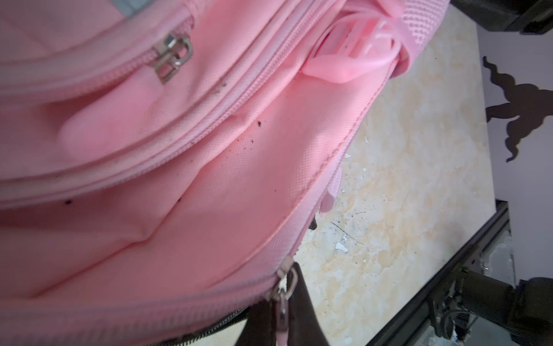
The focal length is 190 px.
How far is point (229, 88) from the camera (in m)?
0.08
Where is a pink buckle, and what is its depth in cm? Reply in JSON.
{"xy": [358, 46], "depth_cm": 8.8}
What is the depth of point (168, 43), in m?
0.07
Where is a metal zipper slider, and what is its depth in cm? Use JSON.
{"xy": [170, 47], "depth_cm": 7.0}
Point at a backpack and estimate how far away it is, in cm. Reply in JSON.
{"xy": [183, 113], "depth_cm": 8.0}
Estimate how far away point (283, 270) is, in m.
0.08
